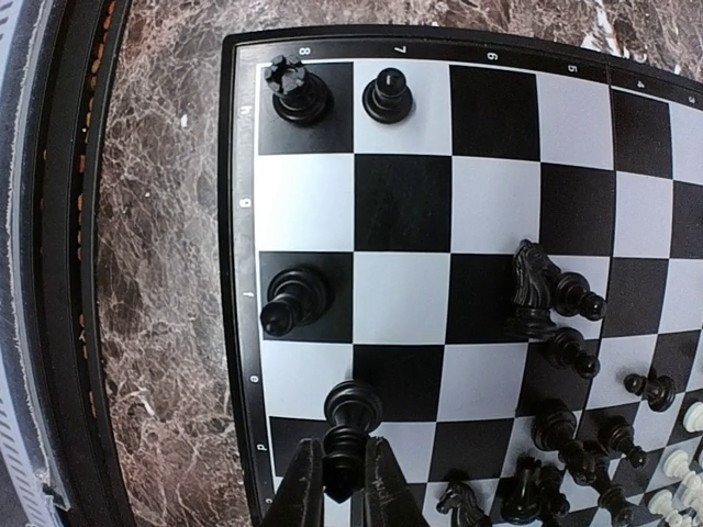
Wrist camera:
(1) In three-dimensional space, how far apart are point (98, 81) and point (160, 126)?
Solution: 0.046 m
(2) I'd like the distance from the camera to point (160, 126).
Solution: 0.136 m
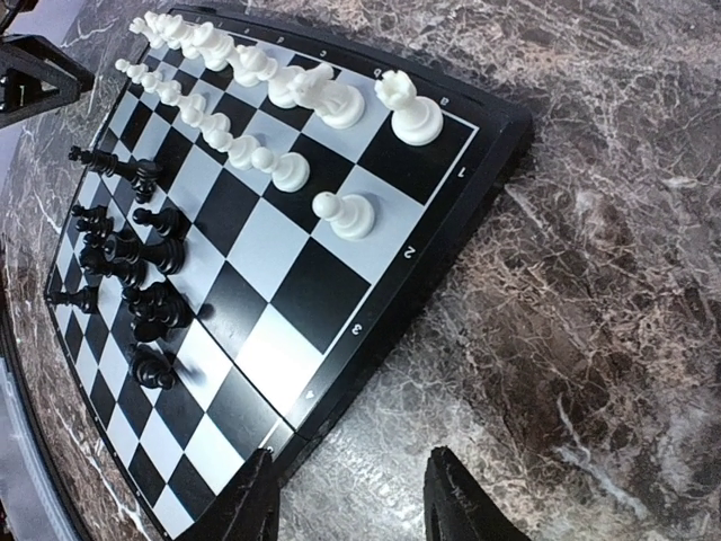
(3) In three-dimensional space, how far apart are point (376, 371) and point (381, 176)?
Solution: 0.073 m
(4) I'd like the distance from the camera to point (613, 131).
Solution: 0.110 m
